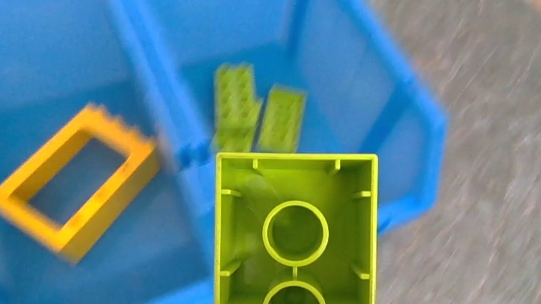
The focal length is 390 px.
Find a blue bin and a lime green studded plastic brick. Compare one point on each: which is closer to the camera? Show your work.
Blue bin: pixel (134, 42), depth: about 22.9 cm
Lime green studded plastic brick: pixel (296, 215), depth: about 8.4 cm
Depths: 8.4 < 22.9
Closer: lime green studded plastic brick
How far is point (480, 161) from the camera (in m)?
0.38
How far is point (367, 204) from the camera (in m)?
0.08
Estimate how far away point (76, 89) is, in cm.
33.4
